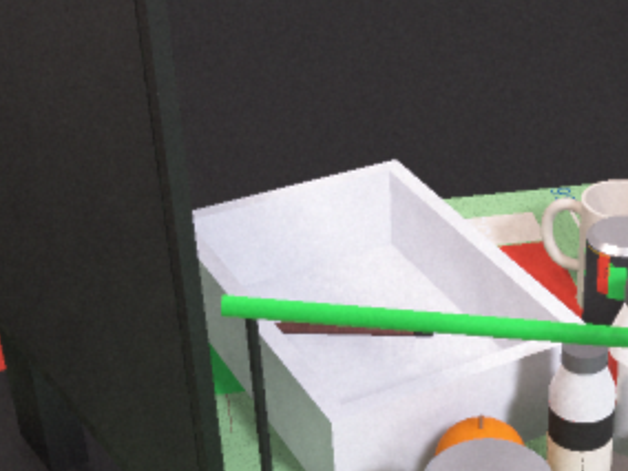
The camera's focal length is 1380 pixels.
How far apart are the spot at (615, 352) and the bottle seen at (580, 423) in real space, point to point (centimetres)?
6.5
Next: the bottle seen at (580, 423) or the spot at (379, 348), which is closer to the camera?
bottle seen at (580, 423)
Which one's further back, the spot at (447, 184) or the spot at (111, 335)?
spot at (447, 184)
